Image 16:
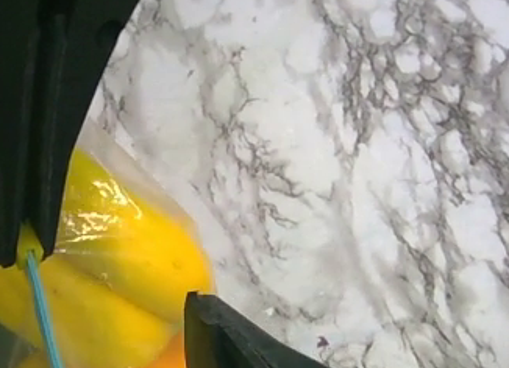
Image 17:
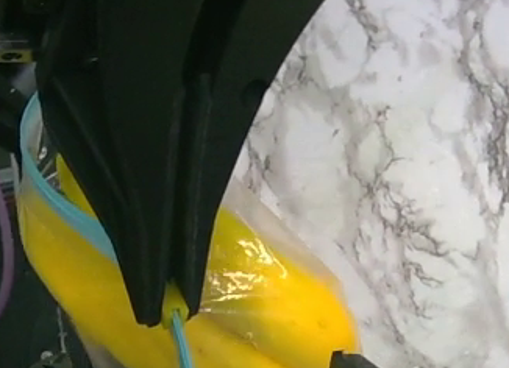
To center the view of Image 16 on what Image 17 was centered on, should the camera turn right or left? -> left
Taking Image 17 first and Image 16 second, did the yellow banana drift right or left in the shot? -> left
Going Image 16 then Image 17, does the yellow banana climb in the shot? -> no
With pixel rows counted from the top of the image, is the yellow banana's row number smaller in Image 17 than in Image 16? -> no
